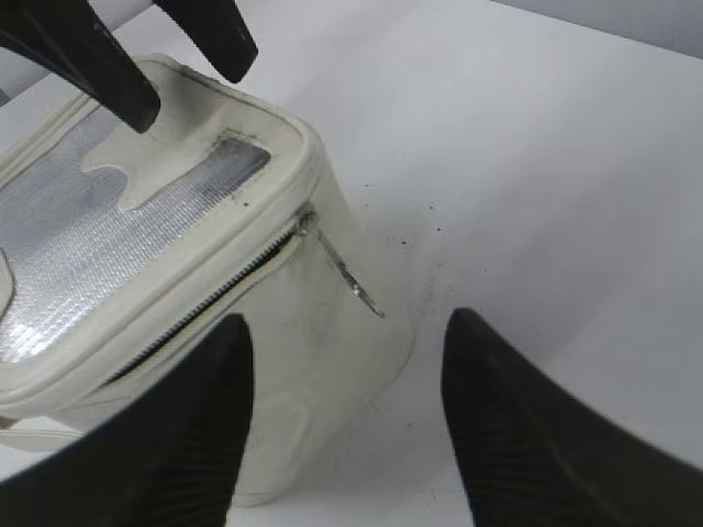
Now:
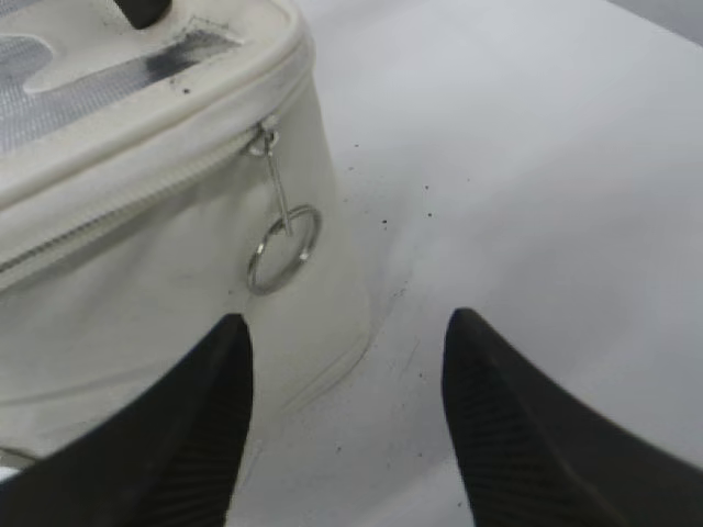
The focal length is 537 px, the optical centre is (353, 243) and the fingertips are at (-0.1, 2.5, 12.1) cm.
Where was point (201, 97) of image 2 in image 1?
[257, 207]
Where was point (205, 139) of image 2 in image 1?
[265, 230]
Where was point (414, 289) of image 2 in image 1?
[439, 291]
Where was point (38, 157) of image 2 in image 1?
[163, 269]
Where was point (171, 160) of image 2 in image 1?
[247, 251]
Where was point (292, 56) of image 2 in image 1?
[308, 161]
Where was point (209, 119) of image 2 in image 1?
[264, 217]
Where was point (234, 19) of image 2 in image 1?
[260, 132]
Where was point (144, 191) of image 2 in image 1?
[233, 274]
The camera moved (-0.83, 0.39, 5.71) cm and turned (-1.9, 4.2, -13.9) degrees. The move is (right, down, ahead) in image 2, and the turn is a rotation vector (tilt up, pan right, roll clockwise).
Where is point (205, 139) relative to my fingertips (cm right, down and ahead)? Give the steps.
In image 1: (265, 230)
Lens distortion: small
Without the rotation = (265, 230) rotated by (1.9, -4.2, 13.9) degrees = (232, 186)
Parallax in y = 186 − 139 = 47 px
Pixels from centre = 186 − 243 = -57 px
Depth = (focal length × move down − pixels from centre × move ahead) / parallax = (537 × 0.39 − (-57) × 5.71) / 47 = (209.43 − (-325.47)) / 47 = 534.9 / 47 = 11.4 cm
Right of the camera = (x − centre x) × depth / focal length = (205 − 353) × 11.4 / 537 = -3.1 cm
Down from the camera = (y − centre y) × depth / focal length = (139 − 243) × 11.4 / 537 = -2.2 cm
Offset = (right, down, depth) − fingertips = (-3.1, -2.2, 11.4) − (-0.1, 2.5, 12.1) = (-3.0, -4.7, -0.7) cm
Would the fingertips close on that exact spot? no
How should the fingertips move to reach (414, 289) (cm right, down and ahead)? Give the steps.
In image 1: (439, 291)
Lens distortion: small
Without the rotation = (439, 291) rotated by (1.9, -4.2, 13.9) degrees = (388, 287)
Parallax in x = 388 − 414 = -26 px
Pixels from centre = 388 − 353 = 35 px
Depth = (focal length × move right − pixels from centre × move ahead) / parallax = (537 × (-0.83) − 35 × 5.71) / (-26) = (-445.71 − 199.85) / (-26) = -645.56 / (-26) = 24.8 cm
Right of the camera = (x − centre x) × depth / focal length = (414 − 353) × 24.8 / 537 = 2.8 cm
Down from the camera = (y − centre y) × depth / focal length = (289 − 243) × 24.8 / 537 = 2.1 cm
Offset = (right, down, depth) − fingertips = (2.8, 2.1, 24.8) − (-0.1, 2.5, 12.1) = (2.9, -0.4, 12.7) cm
Would the fingertips close on that exact spot? no
